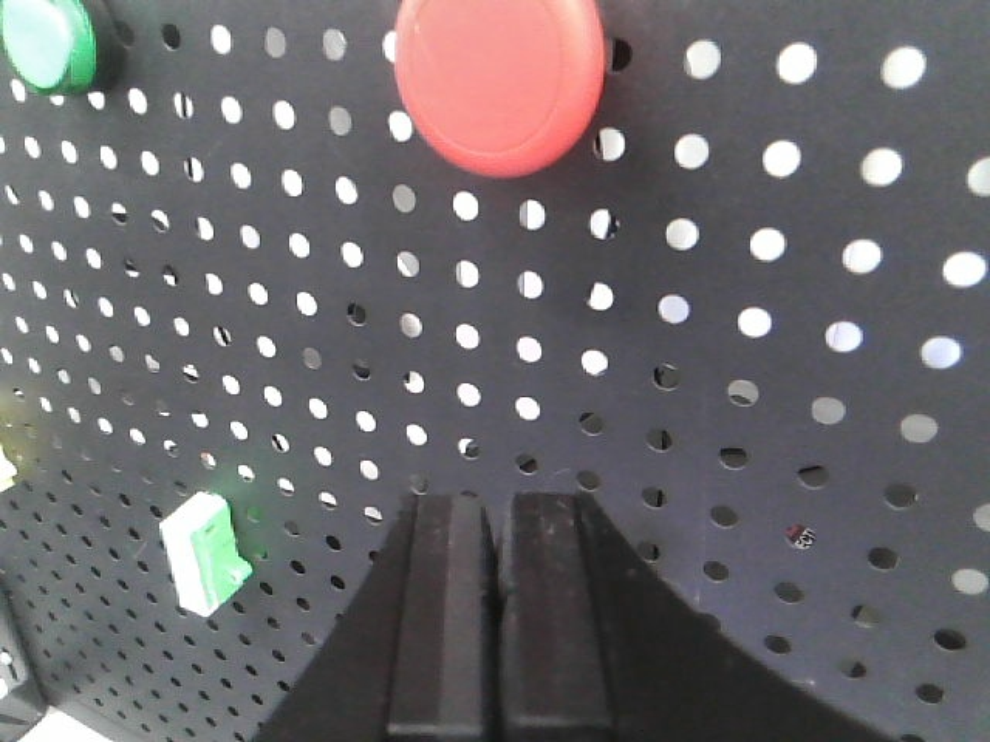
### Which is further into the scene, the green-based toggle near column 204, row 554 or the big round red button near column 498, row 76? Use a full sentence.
Of the pair the green-based toggle near column 204, row 554 and the big round red button near column 498, row 76, the one farther out is the green-based toggle.

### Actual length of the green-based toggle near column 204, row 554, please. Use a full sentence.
The longest side of the green-based toggle near column 204, row 554 is approximately 3.8 cm.

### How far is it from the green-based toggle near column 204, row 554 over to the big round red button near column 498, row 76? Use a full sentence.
The actual distance between the green-based toggle near column 204, row 554 and the big round red button near column 498, row 76 is close to 18.6 cm.

